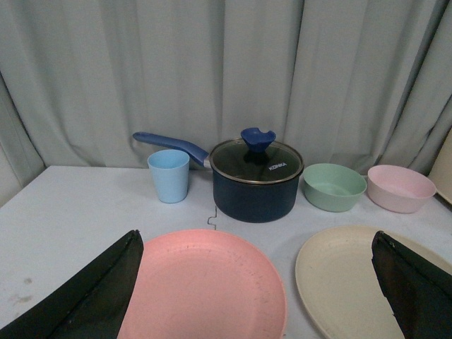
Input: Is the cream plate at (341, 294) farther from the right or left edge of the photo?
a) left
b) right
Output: a
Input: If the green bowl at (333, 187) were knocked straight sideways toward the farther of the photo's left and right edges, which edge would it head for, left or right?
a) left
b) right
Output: a
